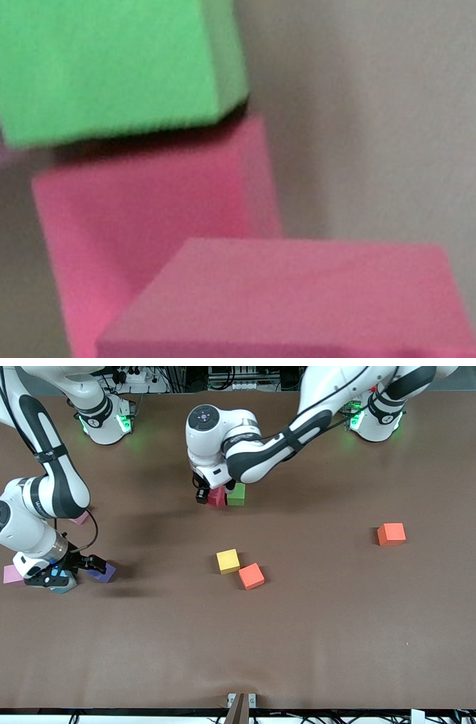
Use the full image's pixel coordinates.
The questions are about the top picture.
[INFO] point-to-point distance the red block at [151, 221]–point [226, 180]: 25 millimetres.
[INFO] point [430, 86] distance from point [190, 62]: 92 millimetres.
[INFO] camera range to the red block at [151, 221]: 207 millimetres.
